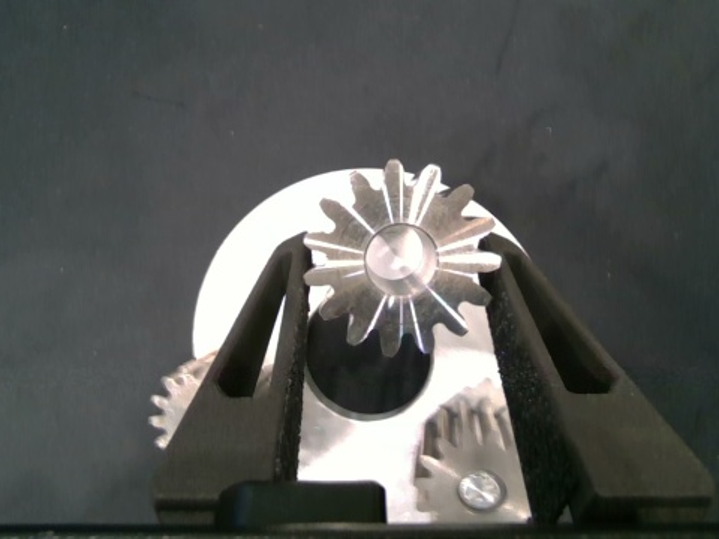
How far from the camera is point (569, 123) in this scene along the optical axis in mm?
172

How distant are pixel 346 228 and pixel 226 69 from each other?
0.398 ft

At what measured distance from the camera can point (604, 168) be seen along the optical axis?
172 millimetres

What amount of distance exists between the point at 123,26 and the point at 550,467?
217 millimetres

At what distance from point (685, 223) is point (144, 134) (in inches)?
8.14

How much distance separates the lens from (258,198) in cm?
19.2

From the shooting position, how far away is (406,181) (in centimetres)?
10.5

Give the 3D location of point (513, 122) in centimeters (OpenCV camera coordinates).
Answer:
(5.5, -5.3, 17.5)

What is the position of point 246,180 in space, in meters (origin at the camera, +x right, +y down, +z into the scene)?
(-0.045, -0.035, 0.192)

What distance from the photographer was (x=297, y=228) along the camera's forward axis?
0.596 ft

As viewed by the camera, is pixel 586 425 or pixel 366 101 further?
pixel 366 101

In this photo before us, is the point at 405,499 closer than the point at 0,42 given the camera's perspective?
Yes

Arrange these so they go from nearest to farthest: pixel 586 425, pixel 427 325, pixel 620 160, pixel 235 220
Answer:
pixel 586 425 < pixel 427 325 < pixel 620 160 < pixel 235 220

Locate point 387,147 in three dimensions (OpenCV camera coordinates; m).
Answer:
(0.010, -0.046, 0.183)

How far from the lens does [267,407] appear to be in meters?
0.074

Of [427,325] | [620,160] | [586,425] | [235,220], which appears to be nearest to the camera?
[586,425]

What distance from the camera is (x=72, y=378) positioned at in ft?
0.697

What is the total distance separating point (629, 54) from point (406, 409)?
0.482 ft

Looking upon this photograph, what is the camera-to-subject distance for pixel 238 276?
18.8cm

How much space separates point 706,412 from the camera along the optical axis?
0.566ft

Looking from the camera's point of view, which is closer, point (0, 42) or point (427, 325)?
point (427, 325)

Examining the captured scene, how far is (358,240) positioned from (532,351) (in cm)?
4.1

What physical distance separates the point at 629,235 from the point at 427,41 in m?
0.100
